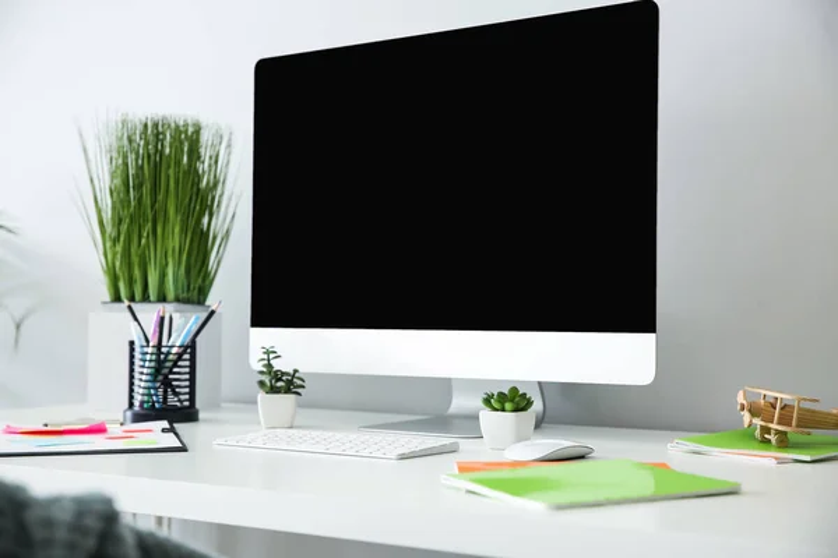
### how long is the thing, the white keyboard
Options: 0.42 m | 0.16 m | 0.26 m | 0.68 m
0.26 m

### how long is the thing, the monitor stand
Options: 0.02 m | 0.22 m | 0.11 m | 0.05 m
0.22 m

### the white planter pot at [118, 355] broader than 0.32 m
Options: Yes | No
No

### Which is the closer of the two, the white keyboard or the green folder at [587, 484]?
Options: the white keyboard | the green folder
the green folder

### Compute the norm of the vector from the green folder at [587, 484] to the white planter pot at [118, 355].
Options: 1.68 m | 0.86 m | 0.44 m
0.86 m

